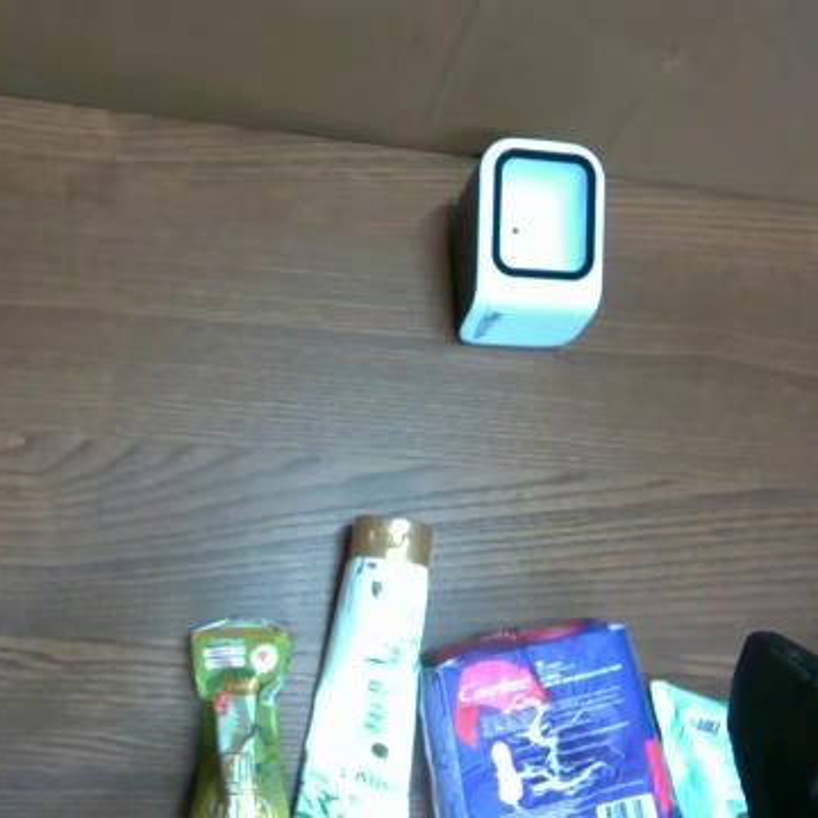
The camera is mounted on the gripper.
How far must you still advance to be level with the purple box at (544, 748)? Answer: Around 20.6 cm forward.
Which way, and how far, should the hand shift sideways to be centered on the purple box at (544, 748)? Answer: Roughly 11.2 cm to the right.
